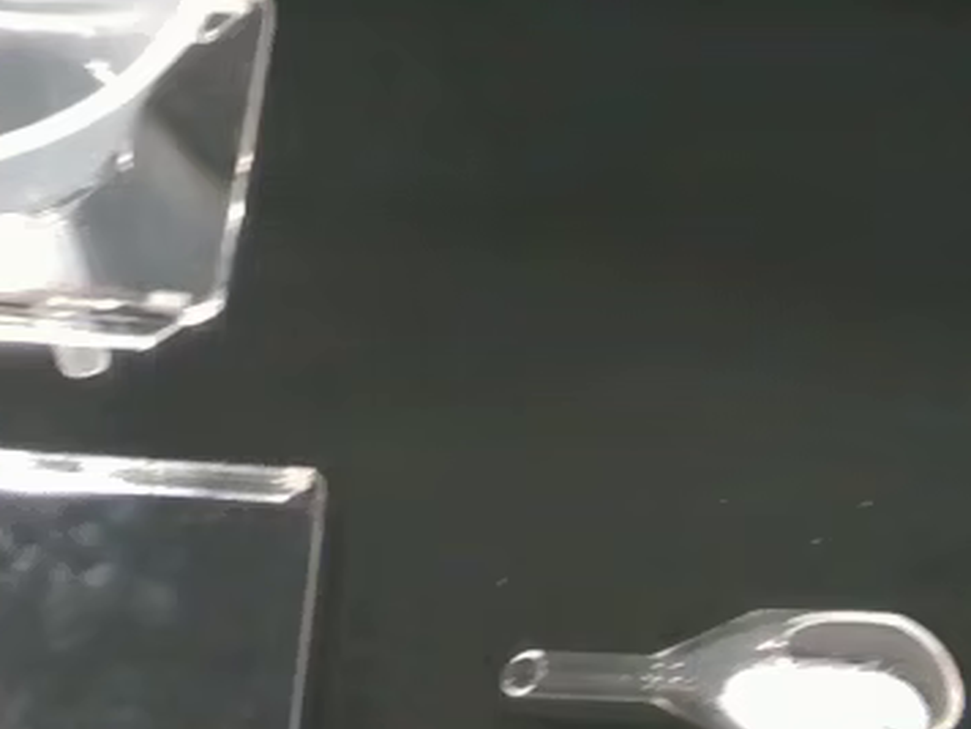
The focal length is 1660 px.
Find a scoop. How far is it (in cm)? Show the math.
Position in the image: (792, 686)
Endpoints: (503, 677), (961, 690)
Apparent size = √((961 − 503)² + (690 − 677)²) = 458 px
Real size ≈ 10.7 cm
Distance from the camera = focal length × real size / apparent size = 1660 × 10.7 / 458 = 38.8 cm
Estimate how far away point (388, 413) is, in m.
0.462
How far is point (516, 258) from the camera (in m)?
0.492
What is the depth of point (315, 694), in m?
0.414
